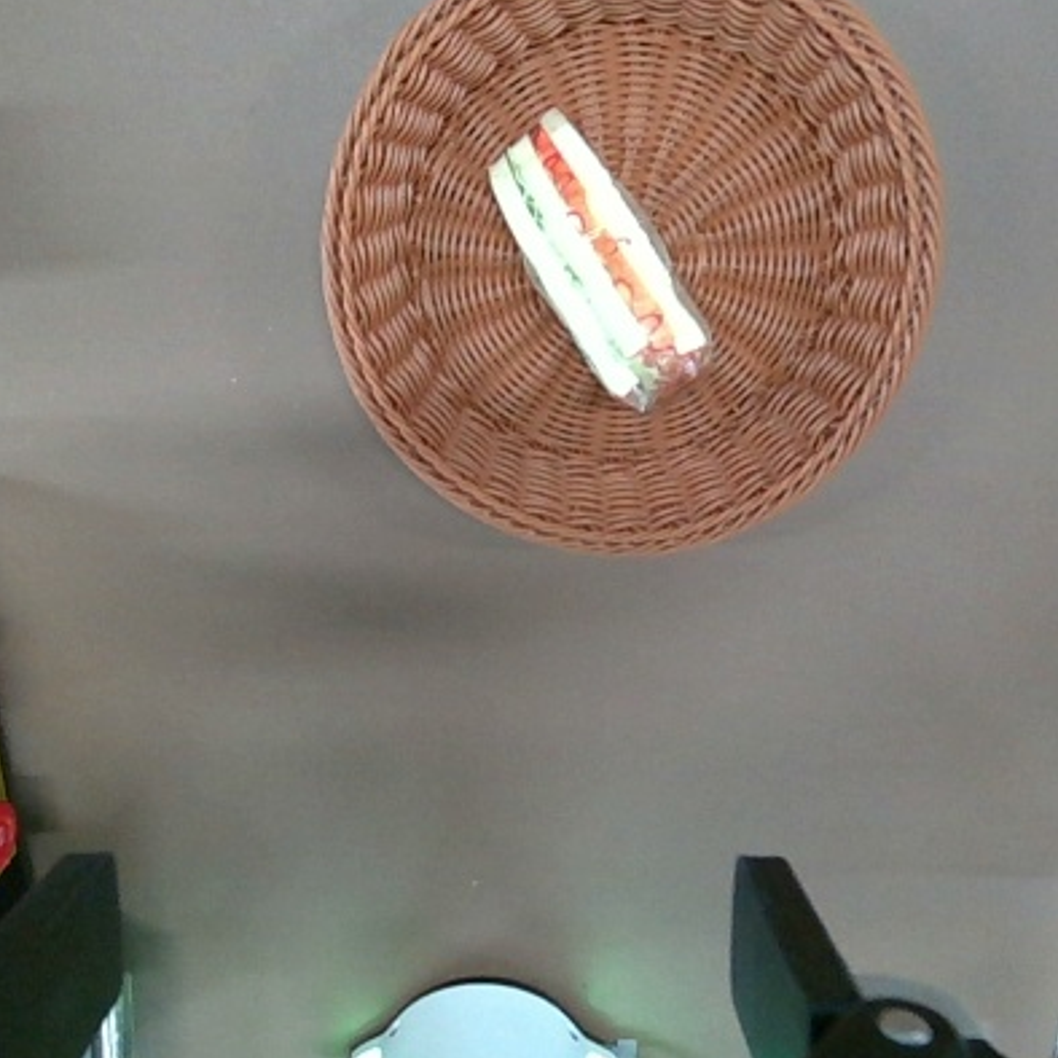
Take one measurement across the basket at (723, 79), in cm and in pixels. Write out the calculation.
Real span ≈ 29.0 cm
Edge pixels: (323, 234), (938, 234)
Apparent span = 938 - 323 = 615 px
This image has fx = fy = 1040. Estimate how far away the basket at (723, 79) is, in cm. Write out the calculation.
Depth = focal length × real span / apparent span = 1040 × 29.0 / 615 = 49.0 cm
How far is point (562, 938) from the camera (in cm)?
70.0
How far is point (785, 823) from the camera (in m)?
0.664
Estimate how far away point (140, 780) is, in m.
0.667
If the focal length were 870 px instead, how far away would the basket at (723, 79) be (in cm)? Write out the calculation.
Depth = focal length × real span / apparent span = 870 × 29.0 / 615 = 41.0 cm
